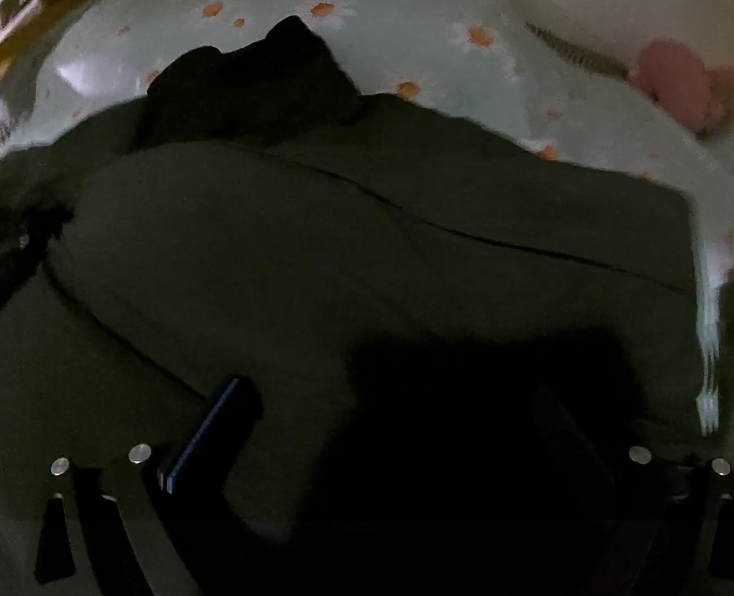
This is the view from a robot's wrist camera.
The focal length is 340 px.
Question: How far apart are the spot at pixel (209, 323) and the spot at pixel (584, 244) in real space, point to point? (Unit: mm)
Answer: 193mm.

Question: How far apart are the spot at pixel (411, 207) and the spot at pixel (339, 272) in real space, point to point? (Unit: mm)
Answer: 46mm.

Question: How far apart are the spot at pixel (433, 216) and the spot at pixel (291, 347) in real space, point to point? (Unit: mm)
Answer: 89mm.

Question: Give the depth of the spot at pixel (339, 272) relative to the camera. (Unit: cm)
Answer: 15.1cm.

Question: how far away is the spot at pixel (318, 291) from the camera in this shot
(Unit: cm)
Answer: 15.1cm.

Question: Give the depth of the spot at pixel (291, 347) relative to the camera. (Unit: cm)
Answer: 14.6cm.

